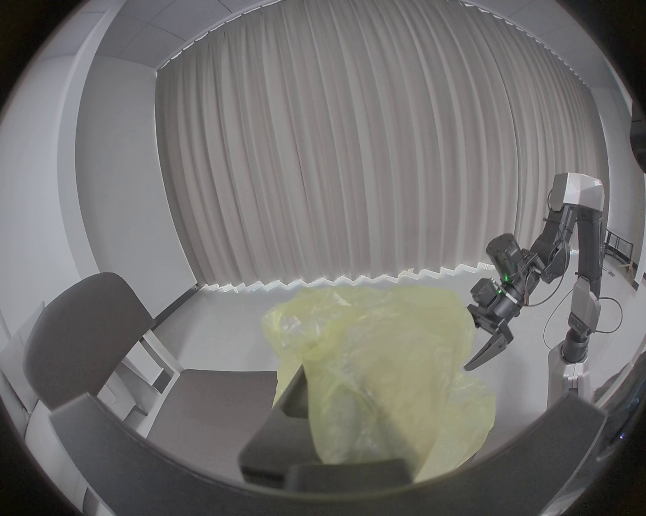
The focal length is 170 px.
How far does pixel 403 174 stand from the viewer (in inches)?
45.54

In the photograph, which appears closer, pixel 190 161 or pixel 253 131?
pixel 253 131

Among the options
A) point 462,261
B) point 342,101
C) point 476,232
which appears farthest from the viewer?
point 462,261

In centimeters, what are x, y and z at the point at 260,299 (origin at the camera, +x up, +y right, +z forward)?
(-37.2, -58.3, 154.3)

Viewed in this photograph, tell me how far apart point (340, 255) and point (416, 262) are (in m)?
0.664

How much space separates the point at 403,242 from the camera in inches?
54.10

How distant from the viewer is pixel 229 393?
0.326 meters

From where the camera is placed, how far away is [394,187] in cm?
118.3

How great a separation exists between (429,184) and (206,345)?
203.6cm

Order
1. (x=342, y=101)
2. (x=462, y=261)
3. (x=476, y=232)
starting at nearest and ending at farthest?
(x=342, y=101) < (x=476, y=232) < (x=462, y=261)

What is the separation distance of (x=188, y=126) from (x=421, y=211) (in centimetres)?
226.2

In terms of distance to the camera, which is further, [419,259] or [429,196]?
[419,259]

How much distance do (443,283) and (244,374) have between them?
152.4 centimetres

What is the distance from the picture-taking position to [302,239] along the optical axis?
146.1 centimetres

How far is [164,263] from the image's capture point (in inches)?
55.30

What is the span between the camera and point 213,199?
1424 mm

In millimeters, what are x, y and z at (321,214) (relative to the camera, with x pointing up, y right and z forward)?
(351, -16, 1360)

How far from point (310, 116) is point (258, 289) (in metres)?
1.629

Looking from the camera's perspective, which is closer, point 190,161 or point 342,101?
point 342,101

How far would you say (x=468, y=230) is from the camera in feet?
4.037

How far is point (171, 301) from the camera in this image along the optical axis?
1.452 m

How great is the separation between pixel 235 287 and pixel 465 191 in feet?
7.828

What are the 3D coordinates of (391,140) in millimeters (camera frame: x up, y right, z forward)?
(850, 488, 1050)
